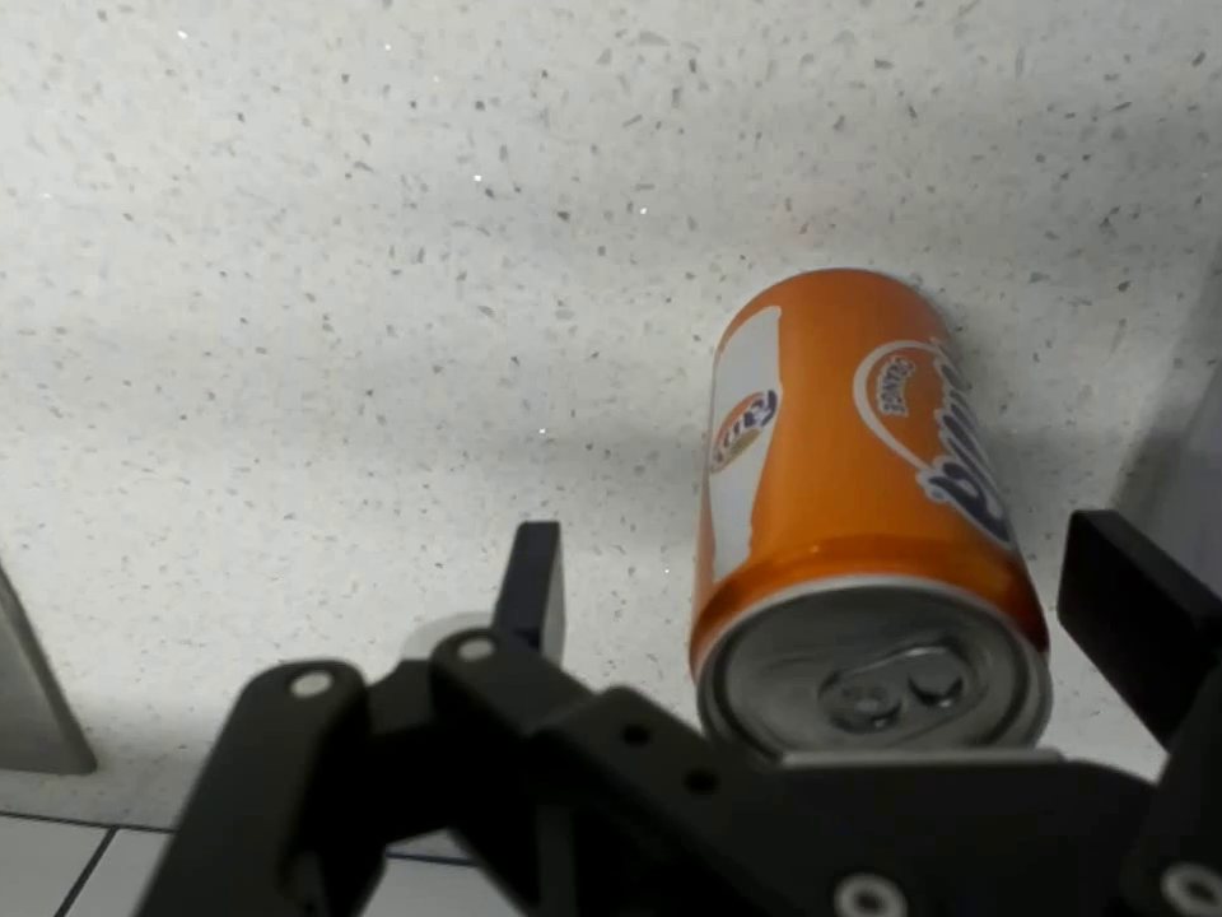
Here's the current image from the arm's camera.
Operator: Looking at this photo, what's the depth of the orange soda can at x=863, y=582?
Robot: Approximately 132 mm.
